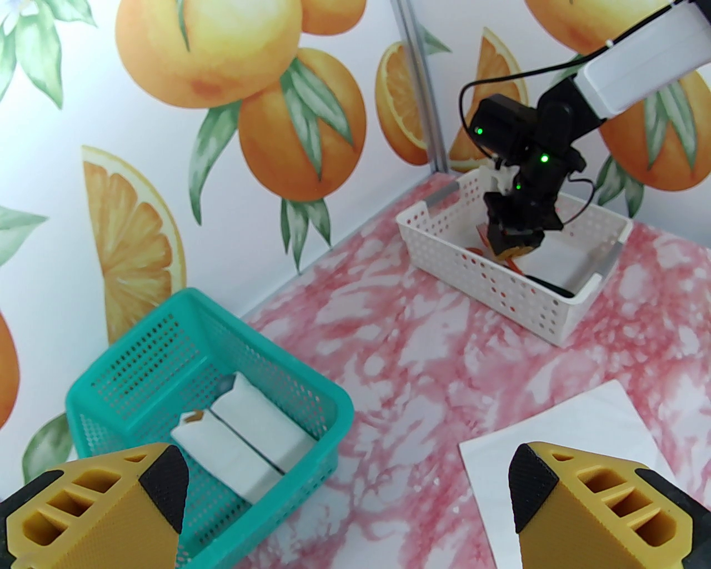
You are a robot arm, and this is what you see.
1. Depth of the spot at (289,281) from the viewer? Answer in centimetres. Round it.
64 centimetres
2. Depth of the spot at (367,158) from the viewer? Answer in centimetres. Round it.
70 centimetres
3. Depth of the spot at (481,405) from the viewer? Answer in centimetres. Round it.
36 centimetres
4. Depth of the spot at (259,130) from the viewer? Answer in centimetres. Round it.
53 centimetres
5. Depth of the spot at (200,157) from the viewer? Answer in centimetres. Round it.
48 centimetres
